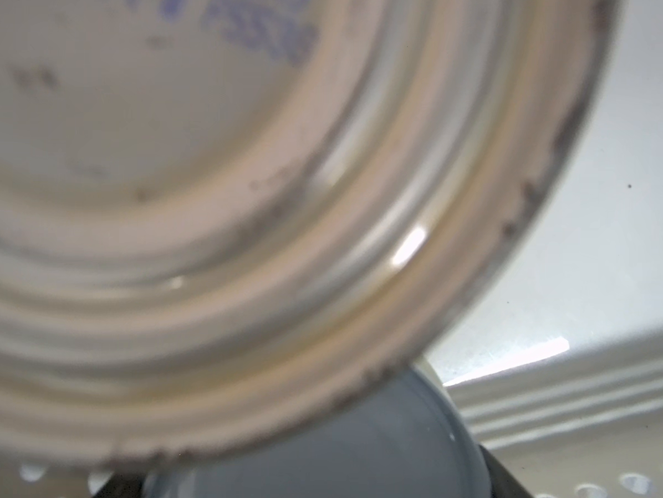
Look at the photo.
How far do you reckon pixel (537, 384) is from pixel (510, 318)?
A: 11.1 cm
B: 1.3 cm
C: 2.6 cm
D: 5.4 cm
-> C: 2.6 cm
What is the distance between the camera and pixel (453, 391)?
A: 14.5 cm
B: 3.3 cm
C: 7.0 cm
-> A: 14.5 cm
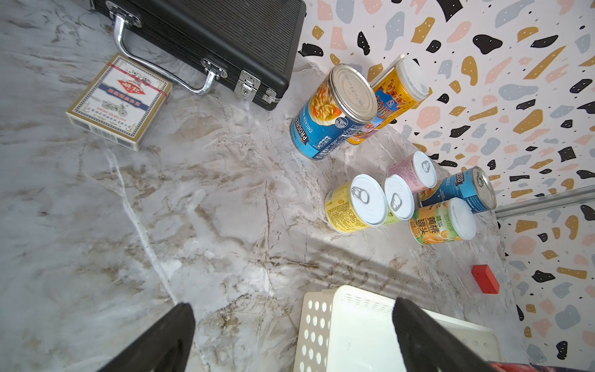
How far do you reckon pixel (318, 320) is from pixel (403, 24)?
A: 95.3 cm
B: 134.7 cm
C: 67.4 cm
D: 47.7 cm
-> D: 47.7 cm
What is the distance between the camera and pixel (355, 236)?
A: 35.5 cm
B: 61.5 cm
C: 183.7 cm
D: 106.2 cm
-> A: 35.5 cm
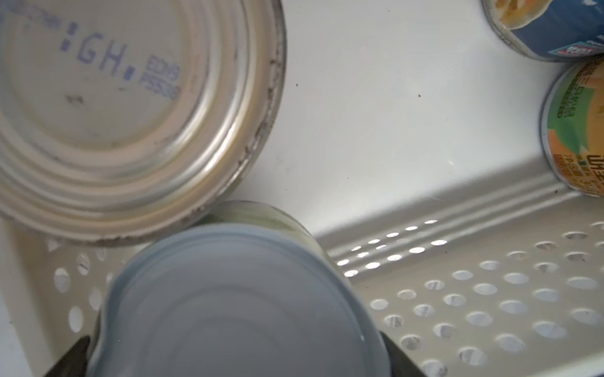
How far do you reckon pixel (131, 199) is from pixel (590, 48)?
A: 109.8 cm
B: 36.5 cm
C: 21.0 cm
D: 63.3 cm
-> C: 21.0 cm
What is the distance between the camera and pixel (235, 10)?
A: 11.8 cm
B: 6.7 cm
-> B: 6.7 cm
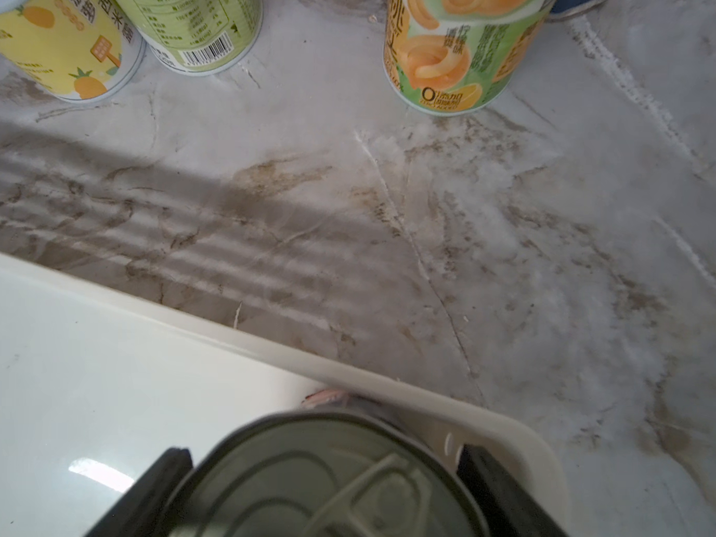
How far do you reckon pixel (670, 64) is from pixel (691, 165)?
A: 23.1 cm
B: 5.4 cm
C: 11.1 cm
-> B: 5.4 cm
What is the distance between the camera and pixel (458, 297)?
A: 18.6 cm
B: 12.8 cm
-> A: 18.6 cm
